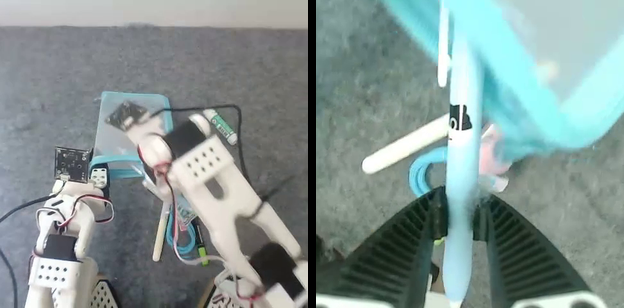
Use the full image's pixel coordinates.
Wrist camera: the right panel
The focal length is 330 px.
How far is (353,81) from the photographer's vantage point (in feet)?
0.69

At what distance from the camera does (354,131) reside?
0.22m

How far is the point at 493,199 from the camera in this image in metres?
0.12

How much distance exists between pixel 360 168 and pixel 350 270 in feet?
0.52

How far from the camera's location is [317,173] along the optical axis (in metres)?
0.24

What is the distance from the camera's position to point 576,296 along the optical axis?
78mm

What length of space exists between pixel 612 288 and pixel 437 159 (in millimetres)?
187

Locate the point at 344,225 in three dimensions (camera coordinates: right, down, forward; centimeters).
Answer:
(-9.5, 5.4, 25.6)

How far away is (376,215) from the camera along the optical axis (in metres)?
0.25

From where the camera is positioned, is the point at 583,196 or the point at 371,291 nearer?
the point at 371,291

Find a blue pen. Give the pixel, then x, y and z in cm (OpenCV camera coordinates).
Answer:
[463, 118], at (-0.2, -1.2, 11.3)

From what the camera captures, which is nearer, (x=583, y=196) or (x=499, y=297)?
(x=499, y=297)

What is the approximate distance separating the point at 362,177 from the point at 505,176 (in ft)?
0.34

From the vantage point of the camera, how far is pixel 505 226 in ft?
0.36

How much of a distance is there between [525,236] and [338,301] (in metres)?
0.06

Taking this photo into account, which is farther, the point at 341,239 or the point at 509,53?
the point at 341,239

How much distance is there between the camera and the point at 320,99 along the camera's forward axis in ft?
0.71

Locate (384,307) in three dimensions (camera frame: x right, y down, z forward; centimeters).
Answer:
(-1.9, 3.5, 7.6)
